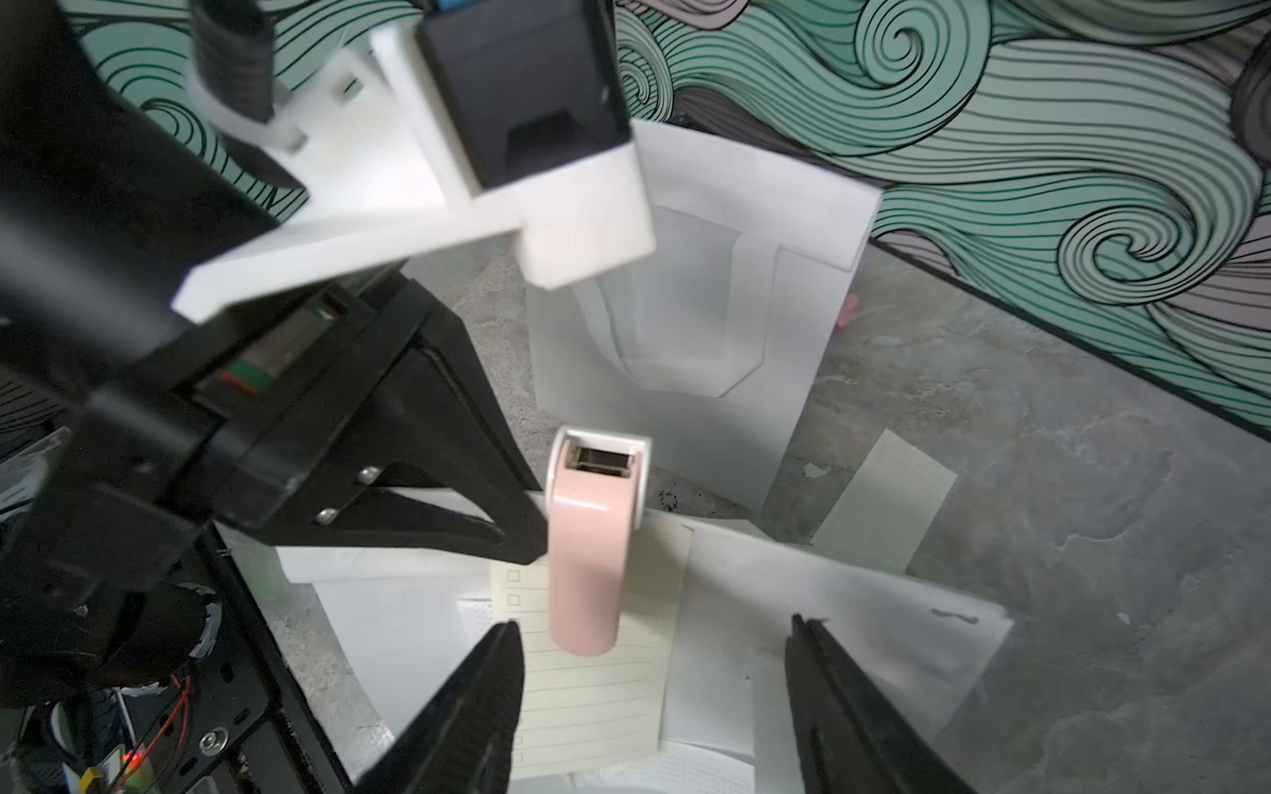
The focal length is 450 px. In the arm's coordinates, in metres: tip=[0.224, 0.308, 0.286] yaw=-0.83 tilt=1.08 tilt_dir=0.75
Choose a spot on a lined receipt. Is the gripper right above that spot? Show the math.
Lined receipt: pixel (593, 699)
Spot straight below the gripper: (651, 689)
Offset right in the image ≈ -0.025 m
Offset up in the image ≈ -0.003 m
Image right, in the arm's axes = (cos(yaw), sin(yaw)) = (cos(-0.83), sin(-0.83)) = (0.675, -0.738)
Image up, in the arm's axes = (-sin(yaw), cos(yaw)) = (0.738, 0.675)
Move = offset right · image right + offset up · image up = -0.025 · (0.675, -0.738) + (-0.003) · (0.738, 0.675) = (-0.019, 0.016) m
Target = tip + move = (0.224, 0.308) + (-0.019, 0.016) = (0.205, 0.324) m
Length of the move = √((-0.019)² + 0.016²) = 0.025 m
Lined up (within 0.02 m)? 0.025 ≥ 0.02, so no
